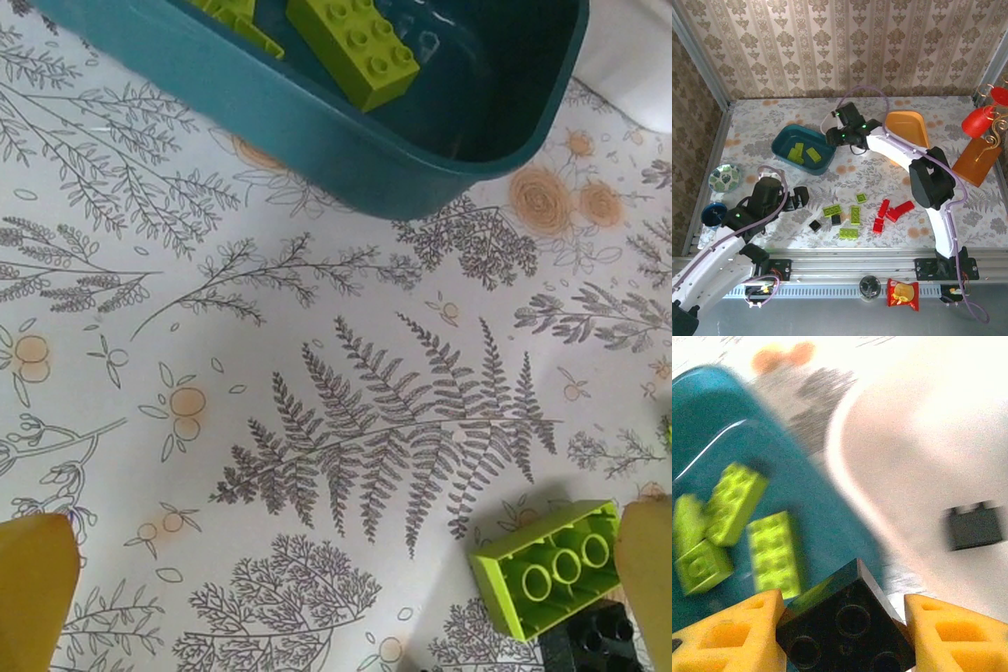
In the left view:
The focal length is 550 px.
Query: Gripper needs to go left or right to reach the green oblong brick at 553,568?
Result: right
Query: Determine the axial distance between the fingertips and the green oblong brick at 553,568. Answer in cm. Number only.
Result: 8.3
